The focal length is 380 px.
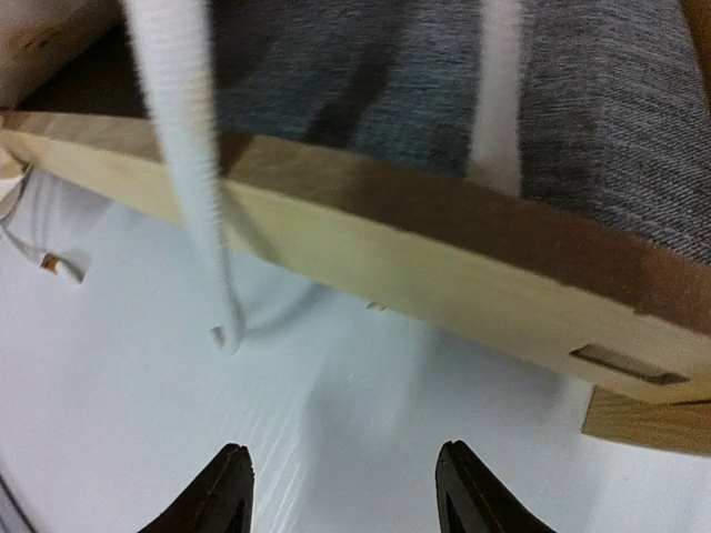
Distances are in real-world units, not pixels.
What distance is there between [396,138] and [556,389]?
10.3 centimetres

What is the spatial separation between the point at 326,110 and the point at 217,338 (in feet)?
0.36

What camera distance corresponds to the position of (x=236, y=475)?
0.08 m

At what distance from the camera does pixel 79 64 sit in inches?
7.14

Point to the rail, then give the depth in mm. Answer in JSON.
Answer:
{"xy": [444, 278], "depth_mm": 50}

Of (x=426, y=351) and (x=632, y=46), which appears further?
(x=426, y=351)

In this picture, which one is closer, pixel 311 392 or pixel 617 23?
pixel 617 23

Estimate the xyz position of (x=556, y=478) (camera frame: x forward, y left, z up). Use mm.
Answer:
(108, -74, -75)

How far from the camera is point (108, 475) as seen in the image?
0.505 ft

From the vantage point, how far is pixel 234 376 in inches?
6.06

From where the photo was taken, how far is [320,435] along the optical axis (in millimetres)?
136

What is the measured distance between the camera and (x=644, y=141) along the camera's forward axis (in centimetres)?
6.1

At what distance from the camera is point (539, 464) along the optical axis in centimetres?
11.2

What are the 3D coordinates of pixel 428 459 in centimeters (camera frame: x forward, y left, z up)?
(12.3, -2.9, -6.9)

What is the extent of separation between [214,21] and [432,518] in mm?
232

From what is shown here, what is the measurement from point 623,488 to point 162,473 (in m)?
0.20

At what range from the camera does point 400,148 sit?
8.7 cm

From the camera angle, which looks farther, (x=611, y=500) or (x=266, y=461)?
(x=266, y=461)
